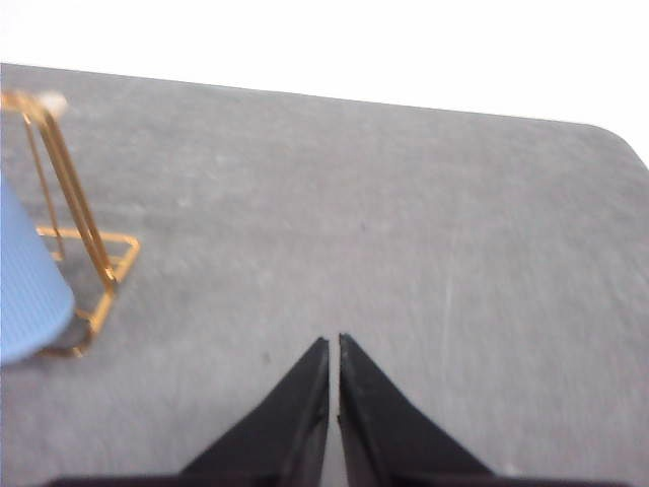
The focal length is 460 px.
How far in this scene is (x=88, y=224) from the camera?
1.095 feet

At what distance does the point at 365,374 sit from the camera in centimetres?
9.9

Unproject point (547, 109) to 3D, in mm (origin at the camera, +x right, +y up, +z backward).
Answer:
(312, 195, -674)

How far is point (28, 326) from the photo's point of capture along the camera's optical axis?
0.933 feet

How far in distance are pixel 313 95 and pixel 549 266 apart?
41.1 centimetres

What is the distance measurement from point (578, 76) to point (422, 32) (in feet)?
0.747

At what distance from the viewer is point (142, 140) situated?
0.550 meters

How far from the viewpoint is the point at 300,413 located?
83 mm

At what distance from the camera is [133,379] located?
32.6 cm

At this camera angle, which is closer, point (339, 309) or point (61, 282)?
point (61, 282)

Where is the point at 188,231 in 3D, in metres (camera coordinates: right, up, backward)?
(-0.140, 0.010, -0.442)

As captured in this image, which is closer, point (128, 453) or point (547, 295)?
point (128, 453)

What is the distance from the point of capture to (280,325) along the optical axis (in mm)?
372

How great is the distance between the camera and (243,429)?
0.078 meters

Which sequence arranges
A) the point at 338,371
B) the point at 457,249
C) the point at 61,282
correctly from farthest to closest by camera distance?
the point at 457,249, the point at 61,282, the point at 338,371

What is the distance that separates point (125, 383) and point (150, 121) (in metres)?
0.373

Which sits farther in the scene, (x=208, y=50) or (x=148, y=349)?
(x=208, y=50)

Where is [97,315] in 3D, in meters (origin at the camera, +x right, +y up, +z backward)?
(-0.185, -0.057, -0.361)

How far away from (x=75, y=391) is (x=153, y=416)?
59 mm

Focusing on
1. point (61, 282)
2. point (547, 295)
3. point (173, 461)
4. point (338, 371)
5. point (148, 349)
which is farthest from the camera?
point (547, 295)

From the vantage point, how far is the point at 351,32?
62.1 cm

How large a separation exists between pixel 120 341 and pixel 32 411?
69 mm

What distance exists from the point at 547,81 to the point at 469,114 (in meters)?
0.111
